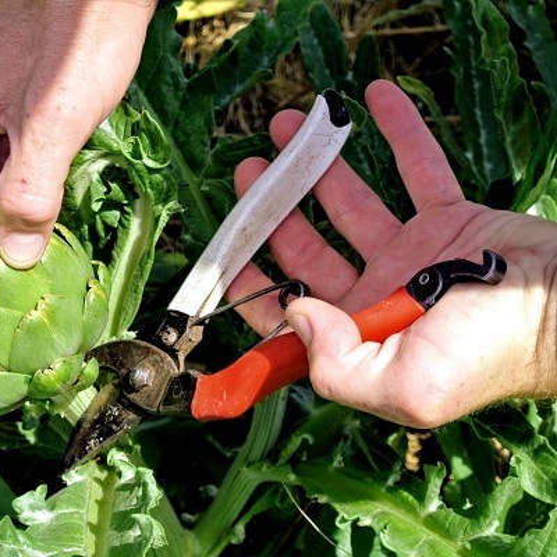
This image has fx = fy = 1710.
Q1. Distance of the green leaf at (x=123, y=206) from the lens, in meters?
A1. 0.860 m

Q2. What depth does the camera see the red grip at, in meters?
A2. 0.792 m

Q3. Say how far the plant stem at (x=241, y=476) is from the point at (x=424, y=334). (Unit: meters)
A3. 0.180 m

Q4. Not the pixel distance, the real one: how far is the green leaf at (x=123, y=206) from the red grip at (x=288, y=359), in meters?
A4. 0.127 m

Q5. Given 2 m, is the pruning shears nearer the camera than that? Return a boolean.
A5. true

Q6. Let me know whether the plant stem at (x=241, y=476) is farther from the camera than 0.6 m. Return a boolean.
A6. true

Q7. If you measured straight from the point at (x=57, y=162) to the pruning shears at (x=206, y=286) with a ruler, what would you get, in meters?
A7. 0.129 m

